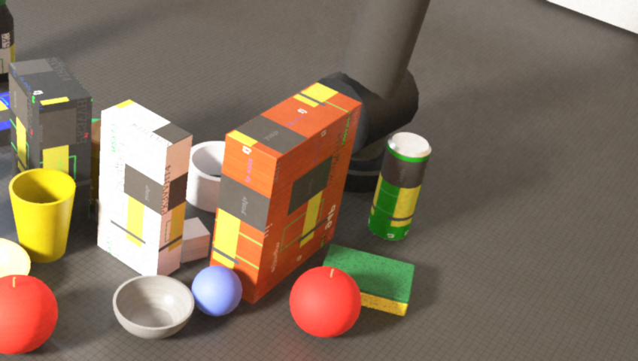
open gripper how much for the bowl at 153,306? Around 8.1 centimetres, I'd say.
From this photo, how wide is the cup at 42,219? I'd estimate 5.7 centimetres.
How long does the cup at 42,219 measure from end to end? It's about 10.4 centimetres long.
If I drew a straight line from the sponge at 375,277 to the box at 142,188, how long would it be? It's about 28.3 centimetres.
